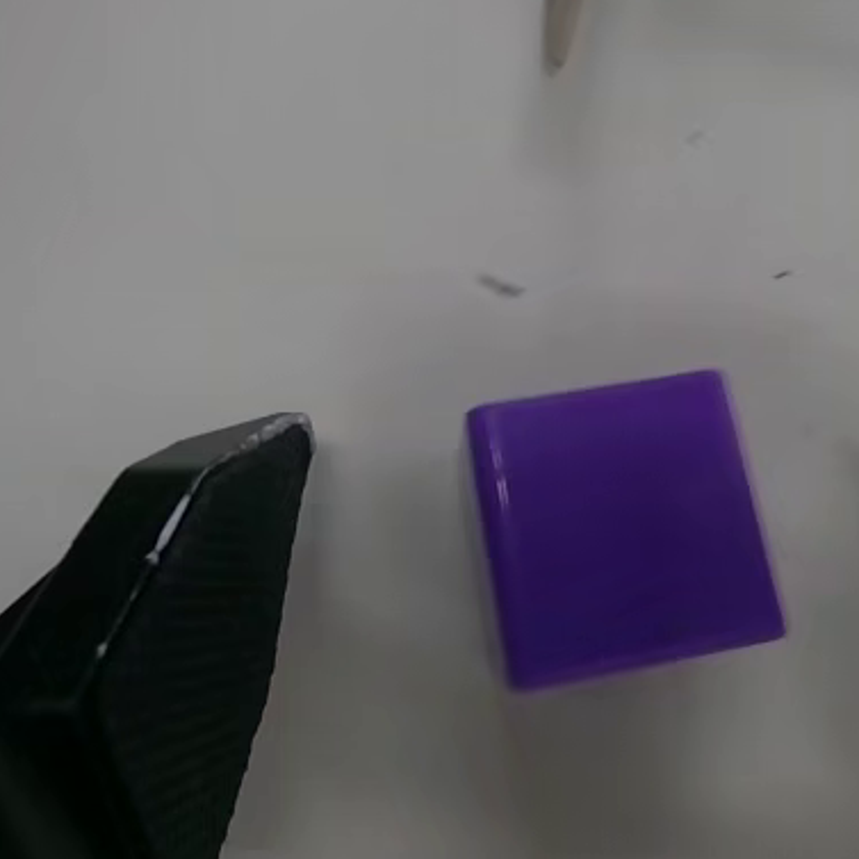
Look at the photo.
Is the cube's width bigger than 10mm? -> yes
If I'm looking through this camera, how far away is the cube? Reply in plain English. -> The depth is 91mm.
